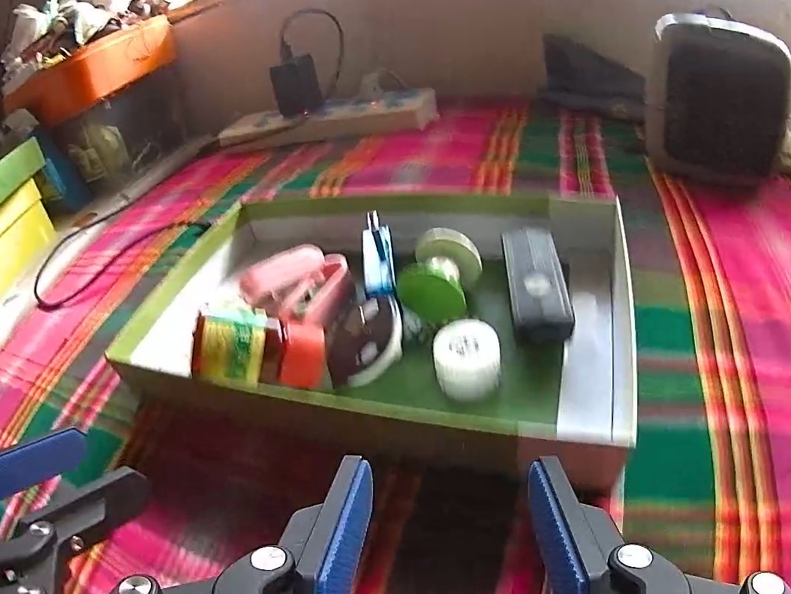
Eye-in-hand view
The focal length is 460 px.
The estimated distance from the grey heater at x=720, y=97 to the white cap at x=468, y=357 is 10.8 in.
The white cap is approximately 1.0 in in width.
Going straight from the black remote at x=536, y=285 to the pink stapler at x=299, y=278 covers 4.7 in.
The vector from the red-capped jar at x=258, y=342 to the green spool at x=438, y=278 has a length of 3.2 in.
